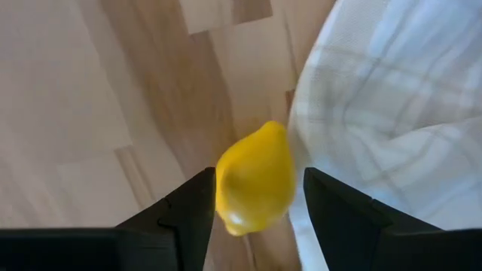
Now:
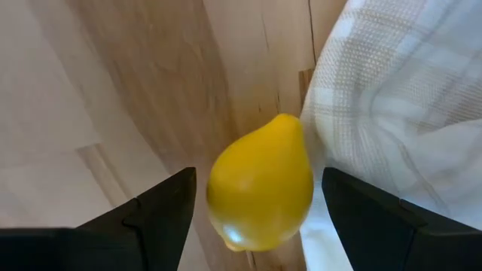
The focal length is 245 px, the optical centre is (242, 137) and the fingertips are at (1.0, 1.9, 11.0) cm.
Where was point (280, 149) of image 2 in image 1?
[267, 147]
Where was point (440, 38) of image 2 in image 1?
[389, 64]
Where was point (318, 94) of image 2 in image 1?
[298, 107]
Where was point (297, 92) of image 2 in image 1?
[284, 107]
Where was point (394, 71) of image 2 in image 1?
[357, 89]
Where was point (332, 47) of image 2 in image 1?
[307, 71]
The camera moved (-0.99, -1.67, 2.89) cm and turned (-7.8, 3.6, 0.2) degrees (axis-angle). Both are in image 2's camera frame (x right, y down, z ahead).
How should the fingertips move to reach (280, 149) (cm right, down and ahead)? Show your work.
Match in image 1: (267, 147)
Lens distortion: small
With the camera's turn undone = (267, 147) rotated by (7.8, -3.6, -0.2) degrees = (252, 114)
Disparity in y = 114 − 149 = -35 px
Pixels from centre = 114 − 137 = -23 px
Depth = (focal length × move down − pixels from centre × move ahead) ÷ disparity = (245 × (-1.67) − (-23) × 2.89) ÷ (-35) = (-409.15 − (-66.47)) ÷ (-35) = -342.68 ÷ (-35) = 9.8 cm
Right of the camera = (x − centre x) × depth ÷ focal length = (280 − 242) × 9.8 ÷ 245 = 1.5 cm
Down from the camera = (y − centre y) × depth ÷ focal length = (149 − 137) × 9.8 ÷ 245 = 0.5 cm
From the fingertips = (right, down, depth) − fingertips = (1.5, 0.5, 9.8) − (1.0, 1.9, 11.0) = (0.5, -1.4, -1.2) cm
Would closing now pinch that exact spot? maybe
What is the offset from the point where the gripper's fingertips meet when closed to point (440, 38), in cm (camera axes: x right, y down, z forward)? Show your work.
Match in image 1: (389, 64)
Lens distortion: small
With the camera's turn undone = (389, 64) rotated by (7.8, -3.6, -0.2) degrees = (375, 29)
Disparity in x = 375 − 440 = -65 px
Pixels from centre = 375 − 242 = 133 px
Depth = (focal length × move right − pixels from centre × move ahead) ÷ disparity = (245 × (-0.99) − 133 × 2.89) ÷ (-65) = (-242.55 − 384.37) ÷ (-65) = -626.92 ÷ (-65) = 9.6 cm
Right of the camera = (x − centre x) × depth ÷ focal length = (440 − 242) × 9.6 ÷ 245 = 7.8 cm
Down from the camera = (y − centre y) × depth ÷ focal length = (38 − 137) × 9.6 ÷ 245 = -3.9 cm
From the fingertips = (right, down, depth) − fingertips = (7.8, -3.9, 9.6) − (1.0, 1.9, 11.0) = (6.8, -5.8, -1.4) cm
Would closing now pinch that exact spot? no
